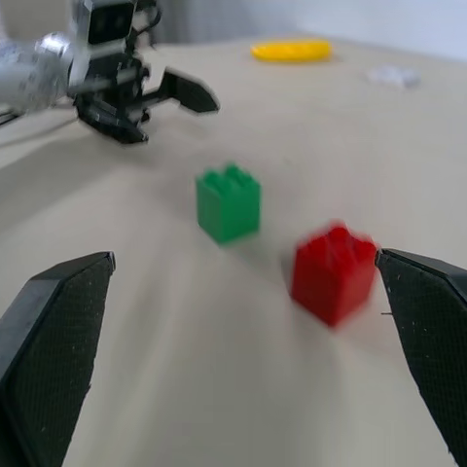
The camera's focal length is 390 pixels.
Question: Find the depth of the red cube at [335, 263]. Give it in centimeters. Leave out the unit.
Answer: 18.1

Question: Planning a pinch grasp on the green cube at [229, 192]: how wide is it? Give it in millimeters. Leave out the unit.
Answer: 43

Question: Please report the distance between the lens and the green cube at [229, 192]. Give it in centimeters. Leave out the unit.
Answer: 23.6

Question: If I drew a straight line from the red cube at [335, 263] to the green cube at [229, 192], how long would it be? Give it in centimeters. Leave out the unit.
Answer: 8.4

